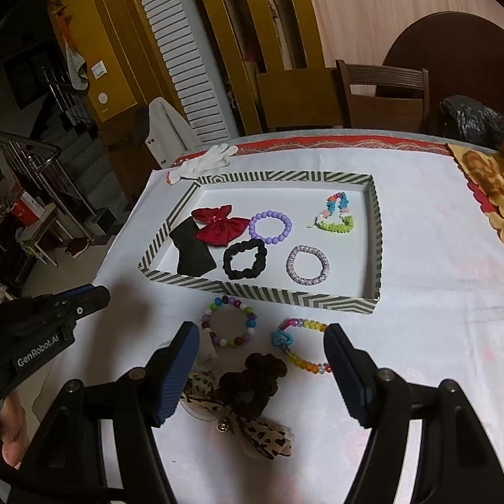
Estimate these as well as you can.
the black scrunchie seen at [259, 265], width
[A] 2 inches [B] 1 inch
[A] 2 inches
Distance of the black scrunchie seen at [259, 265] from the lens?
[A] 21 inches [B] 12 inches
[B] 12 inches
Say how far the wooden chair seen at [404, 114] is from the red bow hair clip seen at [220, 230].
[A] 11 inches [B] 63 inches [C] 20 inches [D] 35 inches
[D] 35 inches
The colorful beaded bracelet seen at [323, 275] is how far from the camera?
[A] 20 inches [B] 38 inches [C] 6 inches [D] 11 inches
[D] 11 inches
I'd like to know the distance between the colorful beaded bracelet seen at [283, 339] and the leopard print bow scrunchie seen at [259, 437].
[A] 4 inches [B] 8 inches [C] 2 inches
[A] 4 inches
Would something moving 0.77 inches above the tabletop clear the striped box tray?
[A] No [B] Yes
[A] No
